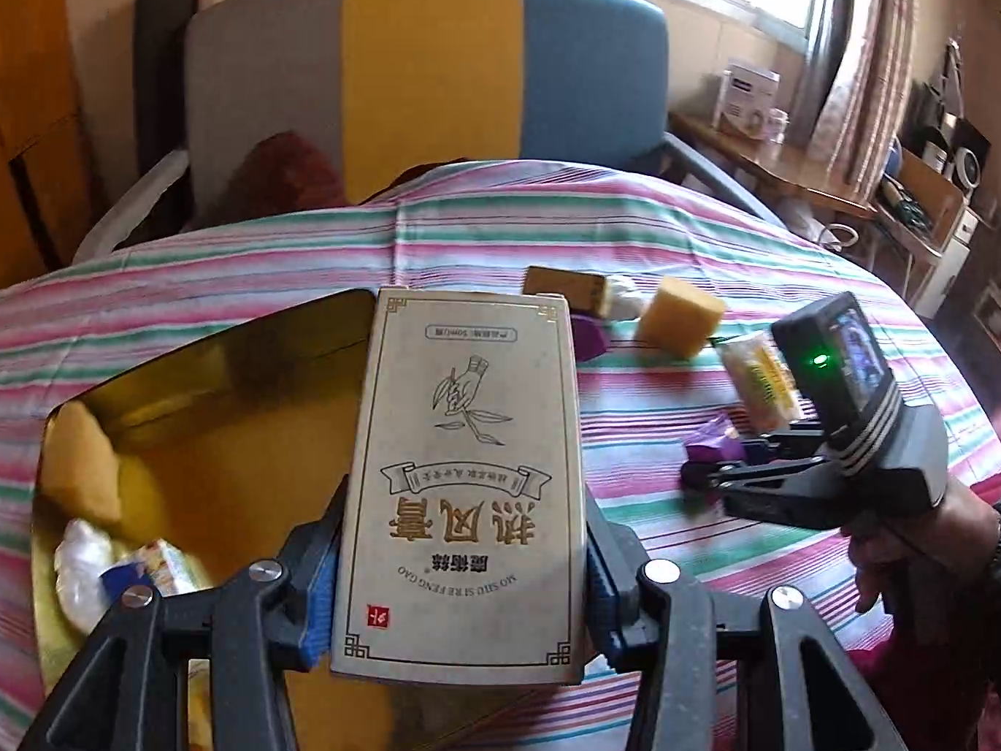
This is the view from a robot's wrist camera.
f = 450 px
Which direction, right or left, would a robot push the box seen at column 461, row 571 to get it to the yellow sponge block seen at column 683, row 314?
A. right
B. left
A

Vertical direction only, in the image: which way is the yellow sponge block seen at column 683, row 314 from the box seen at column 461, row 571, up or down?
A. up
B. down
A

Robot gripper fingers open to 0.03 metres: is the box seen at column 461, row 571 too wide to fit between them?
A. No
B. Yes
B

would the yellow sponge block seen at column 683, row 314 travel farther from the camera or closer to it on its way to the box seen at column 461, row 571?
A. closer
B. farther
A

